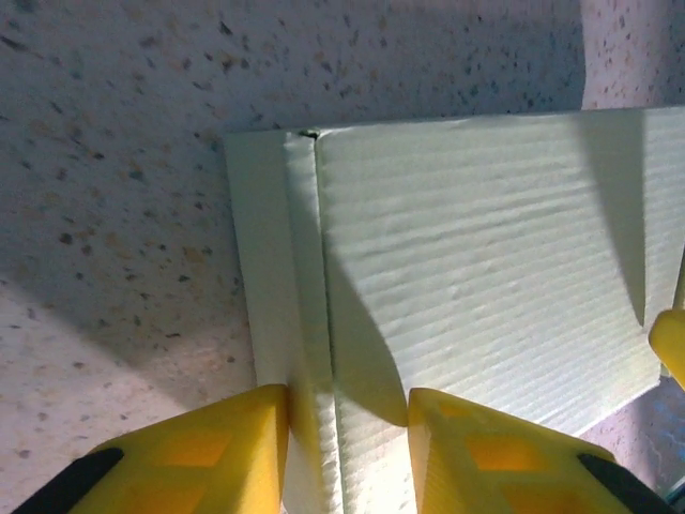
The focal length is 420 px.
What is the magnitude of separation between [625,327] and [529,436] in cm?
9.1

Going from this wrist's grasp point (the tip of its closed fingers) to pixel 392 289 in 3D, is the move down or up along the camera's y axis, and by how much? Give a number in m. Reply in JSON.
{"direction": "up", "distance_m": 0.028}

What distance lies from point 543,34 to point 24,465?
0.645 feet

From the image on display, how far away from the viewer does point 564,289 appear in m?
0.11

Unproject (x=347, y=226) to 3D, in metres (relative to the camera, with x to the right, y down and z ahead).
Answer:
(0.001, -0.005, 0.075)

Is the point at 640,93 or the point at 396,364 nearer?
the point at 396,364

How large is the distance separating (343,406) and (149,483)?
3.7 centimetres

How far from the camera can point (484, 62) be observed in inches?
5.26

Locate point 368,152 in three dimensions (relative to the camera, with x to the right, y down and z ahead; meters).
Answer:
(0.005, -0.018, 0.074)

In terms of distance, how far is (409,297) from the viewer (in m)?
0.09

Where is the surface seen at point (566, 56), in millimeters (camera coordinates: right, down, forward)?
(83, -74, 153)

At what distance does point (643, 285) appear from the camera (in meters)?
0.13

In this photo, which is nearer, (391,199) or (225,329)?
(391,199)

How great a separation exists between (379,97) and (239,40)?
0.135ft

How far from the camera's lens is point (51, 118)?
0.268 ft

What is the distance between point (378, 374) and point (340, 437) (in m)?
0.01

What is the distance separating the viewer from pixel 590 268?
4.59 inches

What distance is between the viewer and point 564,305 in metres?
0.11

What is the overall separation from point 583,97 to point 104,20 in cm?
16.6

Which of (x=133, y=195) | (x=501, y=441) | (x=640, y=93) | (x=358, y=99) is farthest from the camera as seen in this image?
(x=640, y=93)

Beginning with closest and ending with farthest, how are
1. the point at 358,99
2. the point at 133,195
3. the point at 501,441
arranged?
the point at 501,441, the point at 133,195, the point at 358,99

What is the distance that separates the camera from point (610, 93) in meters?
0.17

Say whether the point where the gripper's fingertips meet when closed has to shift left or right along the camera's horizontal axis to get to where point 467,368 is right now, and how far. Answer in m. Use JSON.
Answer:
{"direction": "right", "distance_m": 0.029}

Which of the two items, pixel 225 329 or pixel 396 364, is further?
pixel 225 329

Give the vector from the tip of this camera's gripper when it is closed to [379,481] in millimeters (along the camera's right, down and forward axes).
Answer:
(7, 16, 0)

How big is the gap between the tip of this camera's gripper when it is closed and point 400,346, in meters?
0.02

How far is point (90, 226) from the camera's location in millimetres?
90
